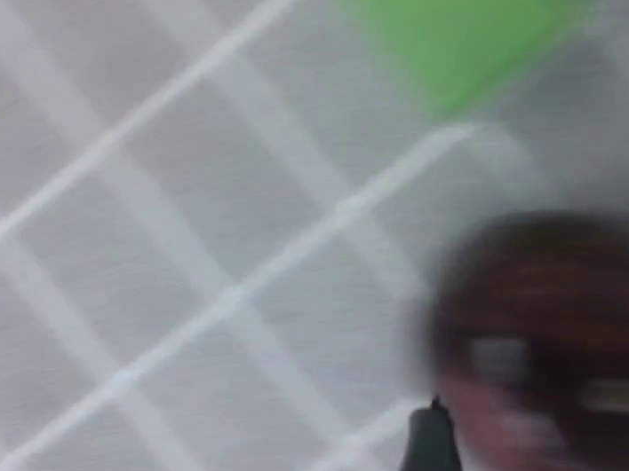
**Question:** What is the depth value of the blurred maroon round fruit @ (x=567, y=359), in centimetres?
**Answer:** Roughly 14.4 centimetres

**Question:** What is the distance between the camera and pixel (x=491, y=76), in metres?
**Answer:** Roughly 0.163 metres

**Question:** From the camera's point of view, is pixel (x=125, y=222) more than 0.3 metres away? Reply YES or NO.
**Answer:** NO

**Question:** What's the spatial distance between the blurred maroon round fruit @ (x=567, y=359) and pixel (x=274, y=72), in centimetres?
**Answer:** Roughly 10.1 centimetres

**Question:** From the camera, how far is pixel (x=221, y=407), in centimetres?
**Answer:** Roughly 20.6 centimetres

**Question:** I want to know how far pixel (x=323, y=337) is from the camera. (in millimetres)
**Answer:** Roughly 201 millimetres

